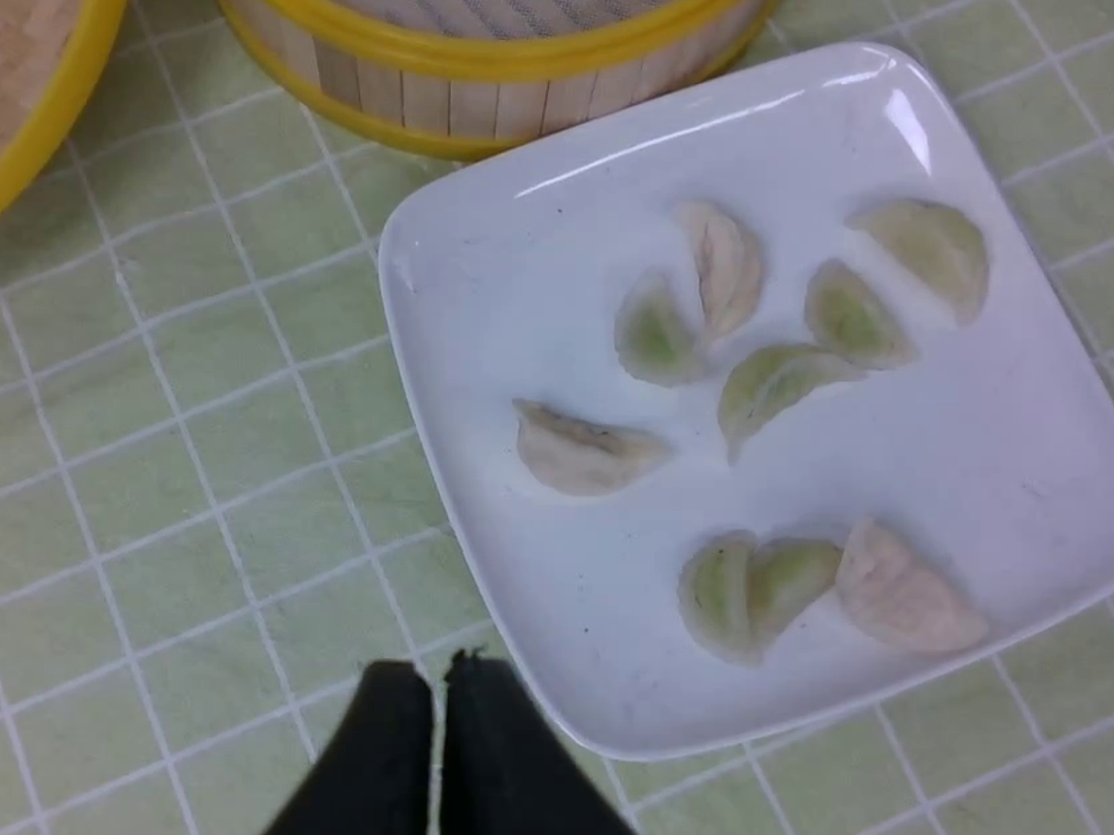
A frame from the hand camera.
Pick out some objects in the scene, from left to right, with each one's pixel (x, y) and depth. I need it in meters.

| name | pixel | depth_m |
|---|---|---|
| dumpling | [568, 455] | 0.422 |
| dumpling | [654, 343] | 0.447 |
| dumpling | [713, 593] | 0.428 |
| dumpling | [727, 255] | 0.451 |
| dumpling | [770, 380] | 0.429 |
| dumpling | [787, 576] | 0.429 |
| dumpling | [843, 313] | 0.456 |
| dumpling | [890, 593] | 0.430 |
| dumpling | [935, 242] | 0.444 |

